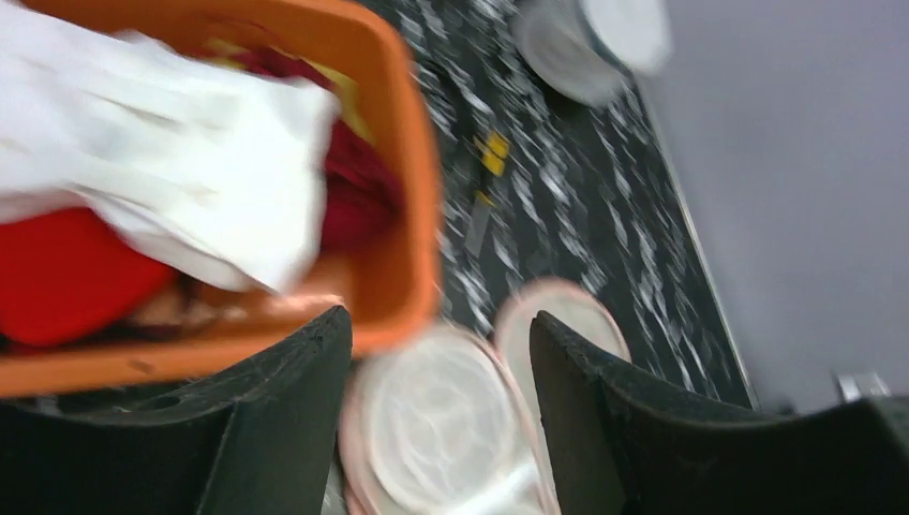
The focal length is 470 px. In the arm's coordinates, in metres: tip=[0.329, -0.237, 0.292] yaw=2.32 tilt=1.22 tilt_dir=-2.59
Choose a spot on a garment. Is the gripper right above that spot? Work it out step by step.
Garment: at (183, 172)
Going straight down, the gripper lands at: (285, 370)
Offset right in the picture ≈ -0.091 m
Offset up in the picture ≈ 0.116 m
Picture right, in the arm's axes = (cos(yaw), sin(yaw)) = (cos(2.32), sin(2.32)) = (-0.681, 0.732)
Picture up, in the arm's axes = (-sin(yaw), cos(yaw)) = (-0.732, -0.681)
Move = offset right × picture right + offset up × picture up = -0.091 × (-0.681, 0.732) + 0.116 × (-0.732, -0.681) = (-0.023, -0.146) m
Goal = tip + move = (0.329, -0.237) + (-0.023, -0.146) = (0.306, -0.383) m
Length of the move = √((-0.023)² + (-0.146)²) = 0.148 m
Lined up (within 0.02 m)? 0.148 ≥ 0.02, so no
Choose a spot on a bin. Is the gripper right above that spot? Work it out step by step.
Bin: at (413, 215)
Going straight down, the gripper lands at: (285, 370)
Offset right in the picture ≈ 0.067 m
Offset up in the picture ≈ 0.113 m
Picture right, in the arm's axes = (cos(yaw), sin(yaw)) = (cos(2.32), sin(2.32)) = (-0.681, 0.732)
Picture up, in the arm's axes = (-sin(yaw), cos(yaw)) = (-0.732, -0.681)
Move = offset right × picture right + offset up × picture up = 0.067 × (-0.681, 0.732) + 0.113 × (-0.732, -0.681) = (-0.128, -0.028) m
Goal = tip + move = (0.329, -0.237) + (-0.128, -0.028) = (0.201, -0.265) m
Length of the move = √((-0.128)² + (-0.028)²) = 0.131 m
Lined up (within 0.02 m)? 0.131 ≥ 0.02, so no
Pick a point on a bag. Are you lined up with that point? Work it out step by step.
Bag: at (441, 413)
Going straight down, the gripper lands at: (285, 370)
Offset right in the picture ≈ 0.142 m
Offset up in the picture ≈ -0.035 m
Picture right, in the arm's axes = (cos(yaw), sin(yaw)) = (cos(2.32), sin(2.32)) = (-0.681, 0.732)
Picture up, in the arm's axes = (-sin(yaw), cos(yaw)) = (-0.732, -0.681)
Move = offset right × picture right + offset up × picture up = 0.142 × (-0.681, 0.732) + (-0.035) × (-0.732, -0.681) = (-0.071, 0.128) m
Goal = tip + move = (0.329, -0.237) + (-0.071, 0.128) = (0.258, -0.109) m
Length of the move = √((-0.071)² + 0.128²) = 0.146 m
Lined up (within 0.02 m)? 0.146 ≥ 0.02, so no
